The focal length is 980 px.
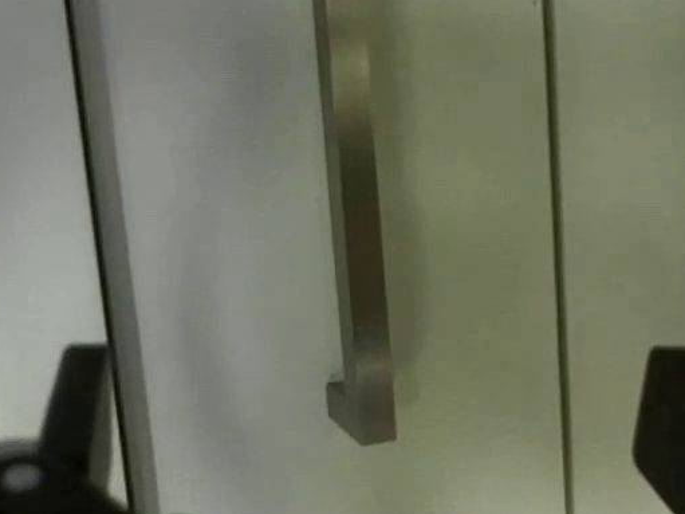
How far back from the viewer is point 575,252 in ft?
1.169

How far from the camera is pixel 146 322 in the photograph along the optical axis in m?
0.296

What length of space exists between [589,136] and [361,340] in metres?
0.112

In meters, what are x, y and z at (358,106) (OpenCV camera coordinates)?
(0.004, -0.044, 0.293)

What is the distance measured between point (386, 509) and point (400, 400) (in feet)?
0.126

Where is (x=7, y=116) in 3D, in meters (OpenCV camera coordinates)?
(-0.095, -0.040, 0.268)

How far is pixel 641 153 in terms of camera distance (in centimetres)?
36.0

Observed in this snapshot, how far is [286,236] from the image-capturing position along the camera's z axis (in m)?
0.315

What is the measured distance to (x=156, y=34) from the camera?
0.288 metres

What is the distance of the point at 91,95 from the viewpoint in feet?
0.927

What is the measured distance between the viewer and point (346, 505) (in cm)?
33.6

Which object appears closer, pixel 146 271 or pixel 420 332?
pixel 146 271

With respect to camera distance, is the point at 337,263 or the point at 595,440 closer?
the point at 337,263

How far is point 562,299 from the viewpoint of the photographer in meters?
0.358

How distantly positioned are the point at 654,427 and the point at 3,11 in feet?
0.651

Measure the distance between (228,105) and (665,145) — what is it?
0.518 feet

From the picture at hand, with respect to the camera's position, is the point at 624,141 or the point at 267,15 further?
the point at 624,141
